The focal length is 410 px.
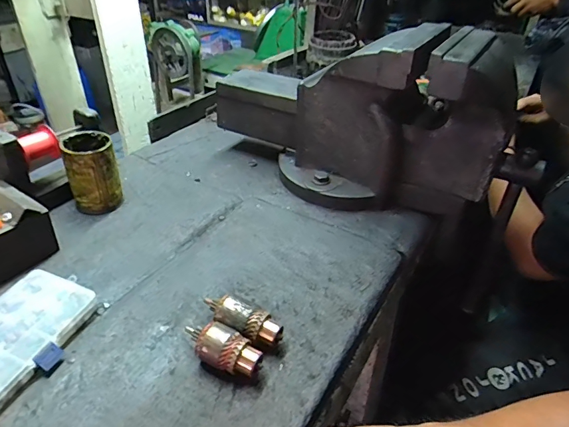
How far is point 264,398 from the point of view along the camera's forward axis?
439 mm

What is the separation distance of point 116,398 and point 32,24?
3.201 feet

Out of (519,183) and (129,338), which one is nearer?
(129,338)

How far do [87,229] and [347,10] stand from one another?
38.90 inches

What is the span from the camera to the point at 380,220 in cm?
68.8

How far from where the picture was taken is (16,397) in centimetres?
42.5

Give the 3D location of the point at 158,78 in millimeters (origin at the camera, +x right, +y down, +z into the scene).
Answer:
(-381, -409, 1240)

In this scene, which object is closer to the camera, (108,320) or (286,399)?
(286,399)

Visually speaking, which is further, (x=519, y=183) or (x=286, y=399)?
(x=519, y=183)

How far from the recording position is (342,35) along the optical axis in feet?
3.738

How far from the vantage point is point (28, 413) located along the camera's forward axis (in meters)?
0.414

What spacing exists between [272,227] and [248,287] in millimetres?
136

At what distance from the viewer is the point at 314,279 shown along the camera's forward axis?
58.0cm

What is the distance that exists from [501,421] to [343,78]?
0.481m

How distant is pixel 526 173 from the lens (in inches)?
24.64

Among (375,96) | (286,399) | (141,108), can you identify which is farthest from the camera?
(141,108)

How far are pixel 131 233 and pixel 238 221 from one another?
0.171 m

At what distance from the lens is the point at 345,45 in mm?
1071

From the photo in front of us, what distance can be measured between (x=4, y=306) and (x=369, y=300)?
45.5 centimetres

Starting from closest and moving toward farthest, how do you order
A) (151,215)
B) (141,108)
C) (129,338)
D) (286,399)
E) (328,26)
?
(286,399)
(129,338)
(151,215)
(141,108)
(328,26)

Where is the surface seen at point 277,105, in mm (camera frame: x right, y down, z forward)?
(-13, -195, 740)

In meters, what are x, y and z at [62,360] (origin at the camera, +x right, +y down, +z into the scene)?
(-0.249, 0.164, 0.458)

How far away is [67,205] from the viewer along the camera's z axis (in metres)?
0.685
